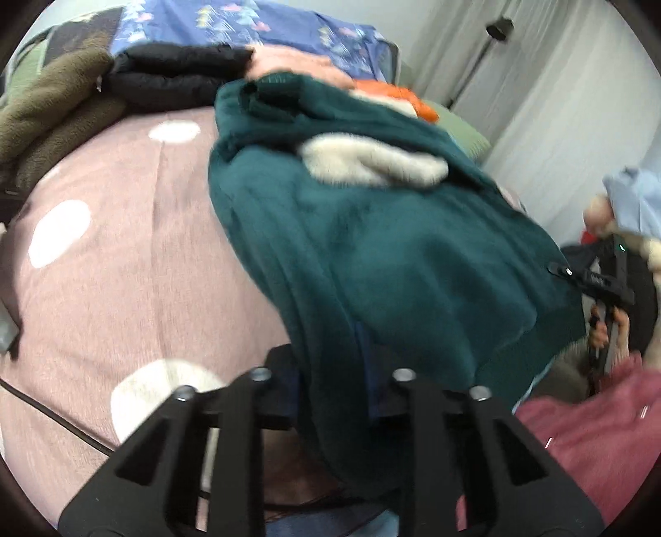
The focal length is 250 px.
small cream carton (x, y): not in the image
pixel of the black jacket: <173, 78>
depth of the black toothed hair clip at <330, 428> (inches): black toothed hair clip not found
